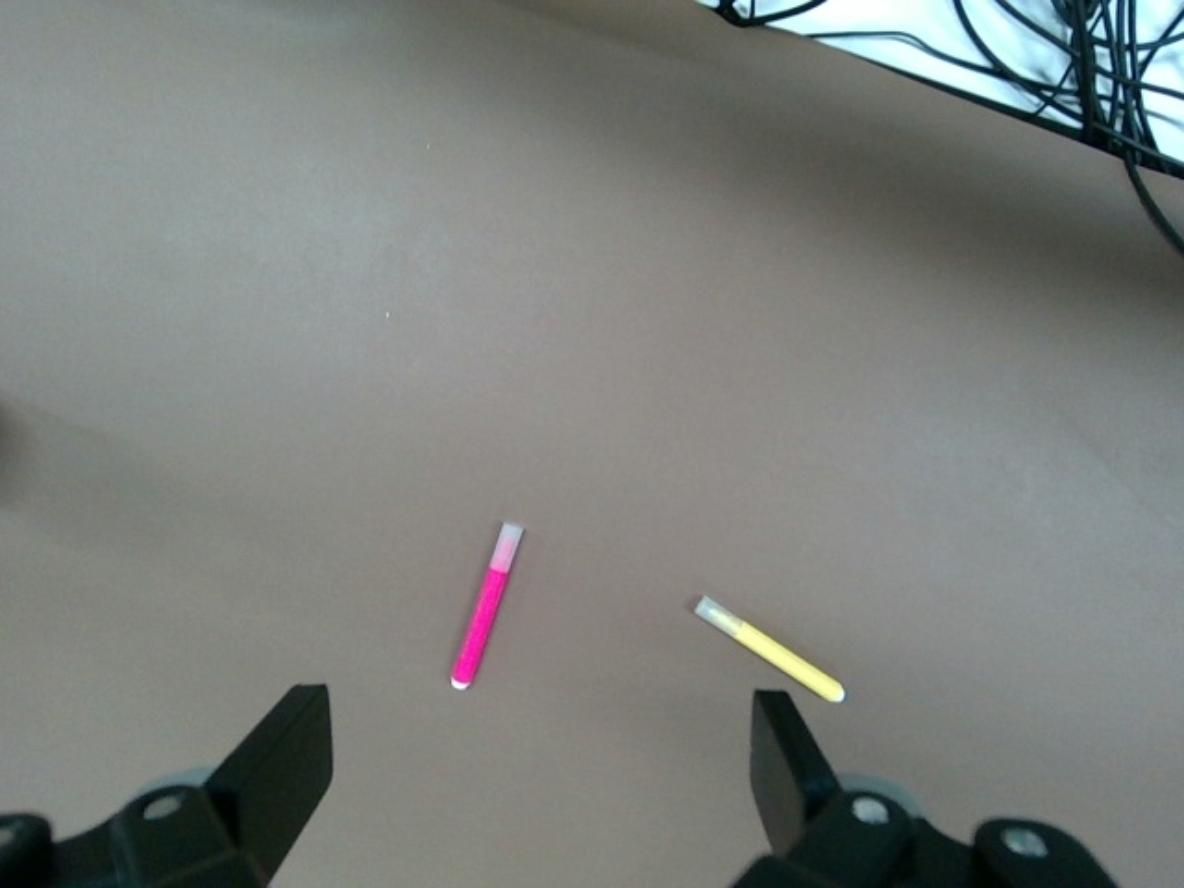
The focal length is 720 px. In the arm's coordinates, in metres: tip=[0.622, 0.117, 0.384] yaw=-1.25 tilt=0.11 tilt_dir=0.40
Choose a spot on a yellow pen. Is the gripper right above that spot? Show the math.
Yellow pen: pixel (770, 650)
Going straight down, the gripper lands at: (583, 519)
Gap right in the image ≈ 0.143 m
Gap up in the image ≈ -0.103 m
Image right, in the arm's axes = (cos(yaw), sin(yaw)) = (cos(-1.25), sin(-1.25)) = (0.315, -0.949)
Image up, in the arm's axes = (-sin(yaw), cos(yaw)) = (0.949, 0.315)
Move = gap right × image right + gap up × image up = 0.143 × (0.315, -0.949) + (-0.103) × (0.949, 0.315) = (-0.053, -0.168) m
Target = tip + move = (0.622, 0.117) + (-0.053, -0.168) = (0.569, -0.051) m
Distance to move = √((-0.053)² + (-0.168)²) = 0.176 m
Lined up (within 0.02 m)? 0.176 ≥ 0.02, so no
